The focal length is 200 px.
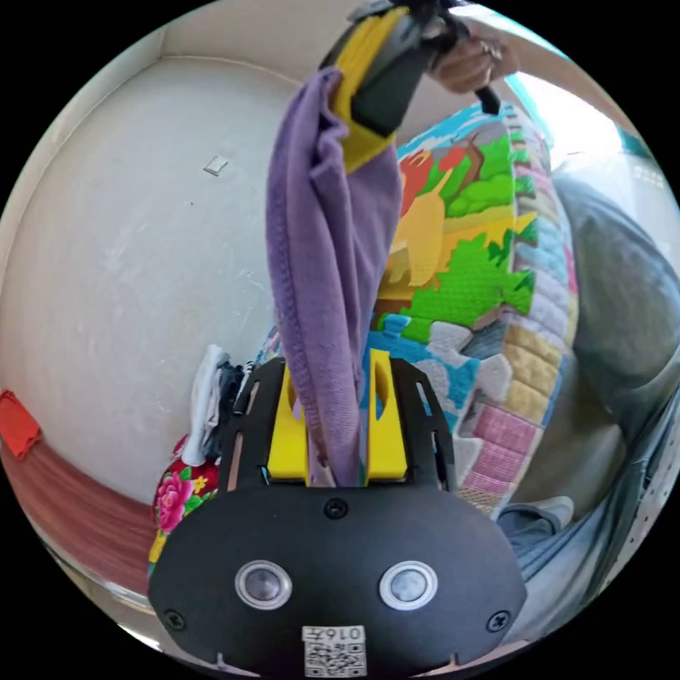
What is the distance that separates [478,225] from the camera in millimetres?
234

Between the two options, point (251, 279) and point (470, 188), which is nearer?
point (470, 188)

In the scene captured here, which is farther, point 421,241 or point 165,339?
point 165,339

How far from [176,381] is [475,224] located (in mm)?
1385

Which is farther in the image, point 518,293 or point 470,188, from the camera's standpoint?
point 470,188

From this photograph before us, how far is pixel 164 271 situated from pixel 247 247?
480 mm

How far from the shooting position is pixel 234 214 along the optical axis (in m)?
0.934

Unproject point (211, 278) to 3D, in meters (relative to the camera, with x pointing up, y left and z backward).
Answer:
(0.334, 0.691, -0.947)

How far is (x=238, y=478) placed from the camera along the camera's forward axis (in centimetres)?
5.5

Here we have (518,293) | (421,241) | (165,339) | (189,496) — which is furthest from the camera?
(165,339)

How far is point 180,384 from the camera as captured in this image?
940mm

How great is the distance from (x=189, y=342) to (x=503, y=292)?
1261 millimetres

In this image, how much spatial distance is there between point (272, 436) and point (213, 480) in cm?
94.2

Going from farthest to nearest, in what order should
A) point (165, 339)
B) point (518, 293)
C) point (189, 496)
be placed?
point (165, 339), point (189, 496), point (518, 293)

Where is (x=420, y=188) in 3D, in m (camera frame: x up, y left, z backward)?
(0.366, -0.191, -0.393)

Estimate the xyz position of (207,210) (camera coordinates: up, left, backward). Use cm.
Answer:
(71.4, 72.3, -85.2)

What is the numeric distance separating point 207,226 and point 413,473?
128.8cm

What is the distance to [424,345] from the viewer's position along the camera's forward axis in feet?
0.735

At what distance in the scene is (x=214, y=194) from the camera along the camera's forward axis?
2.784 ft

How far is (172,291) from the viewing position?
2.766 ft

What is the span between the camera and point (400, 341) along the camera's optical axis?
0.822ft

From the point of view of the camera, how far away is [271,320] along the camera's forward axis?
1096mm

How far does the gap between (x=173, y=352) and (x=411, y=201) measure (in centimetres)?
125.0
